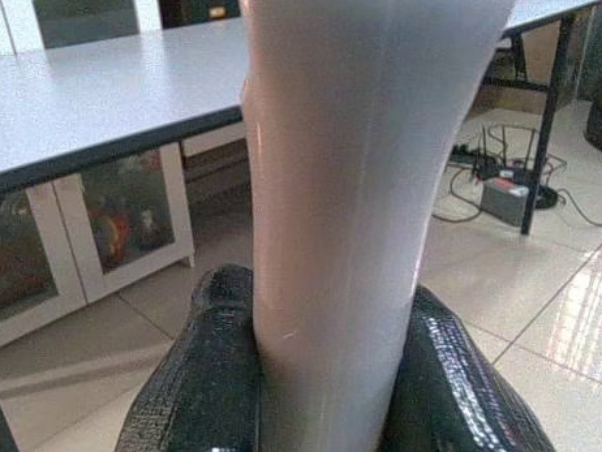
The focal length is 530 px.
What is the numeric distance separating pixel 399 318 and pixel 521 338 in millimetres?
1224

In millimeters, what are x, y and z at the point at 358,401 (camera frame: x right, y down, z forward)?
(8, 24, 71)

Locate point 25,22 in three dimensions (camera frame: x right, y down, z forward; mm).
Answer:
(-536, -395, 1012)

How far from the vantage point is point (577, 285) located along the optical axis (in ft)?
4.398

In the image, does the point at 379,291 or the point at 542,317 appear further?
the point at 542,317

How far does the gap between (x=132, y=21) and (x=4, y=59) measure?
0.299 meters

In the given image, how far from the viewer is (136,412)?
66 mm

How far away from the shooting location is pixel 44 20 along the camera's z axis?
1.037 metres

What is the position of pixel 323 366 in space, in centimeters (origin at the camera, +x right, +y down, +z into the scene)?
(0.3, 1.8, 6.6)

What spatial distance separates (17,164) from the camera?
460 mm

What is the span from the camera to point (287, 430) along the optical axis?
71mm

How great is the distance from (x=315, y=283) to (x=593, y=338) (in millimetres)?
1298

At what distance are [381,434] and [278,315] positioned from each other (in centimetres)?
2.9

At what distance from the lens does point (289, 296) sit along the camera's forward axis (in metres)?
0.064

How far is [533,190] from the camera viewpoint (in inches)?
59.62

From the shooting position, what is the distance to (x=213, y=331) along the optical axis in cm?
7.2

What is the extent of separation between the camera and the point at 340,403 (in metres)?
0.070

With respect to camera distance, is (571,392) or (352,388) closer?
(352,388)
